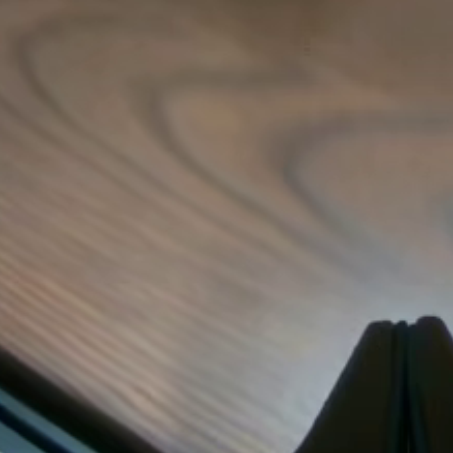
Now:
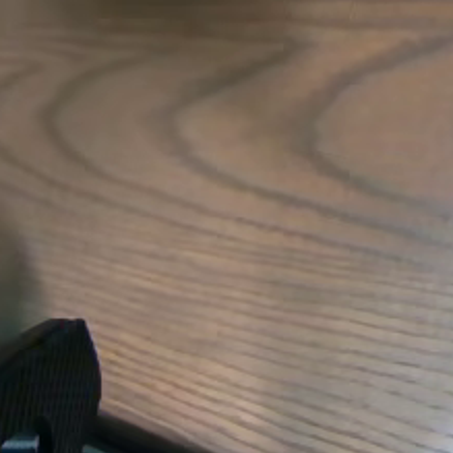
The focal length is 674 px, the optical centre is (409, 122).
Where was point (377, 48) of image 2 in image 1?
[378, 106]
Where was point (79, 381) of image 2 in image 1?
on the gripper
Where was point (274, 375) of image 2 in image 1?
[189, 359]
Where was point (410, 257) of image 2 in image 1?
[352, 294]
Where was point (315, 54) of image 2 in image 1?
[319, 89]
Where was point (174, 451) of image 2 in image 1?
[62, 402]
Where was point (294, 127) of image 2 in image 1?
[280, 145]
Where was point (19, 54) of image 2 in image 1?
out of view
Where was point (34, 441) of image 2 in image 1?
on the gripper
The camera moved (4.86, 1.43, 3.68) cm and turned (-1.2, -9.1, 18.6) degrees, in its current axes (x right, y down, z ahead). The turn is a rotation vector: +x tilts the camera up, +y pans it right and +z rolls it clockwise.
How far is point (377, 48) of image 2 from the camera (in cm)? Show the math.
Match in image 1: (378, 106)
Lens distortion: small
With the camera's turn undone = (378, 106) rotated by (1.2, 9.1, -18.6) degrees = (478, 85)
Shift in x = 478 − 377 = 101 px
Pixels from centre = 478 − 409 = 69 px
Depth = (focal length × move right − pixels from centre × move ahead) / shift = (674 × 4.86 − 69 × 3.68) / 101 = (3275.64 − 253.92) / 101 = 3021.72 / 101 = 29.9 cm
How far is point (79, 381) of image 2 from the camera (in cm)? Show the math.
Match in image 1: it moves with the camera, so can't triangulate
Depth by eye ≈ 9.3 cm
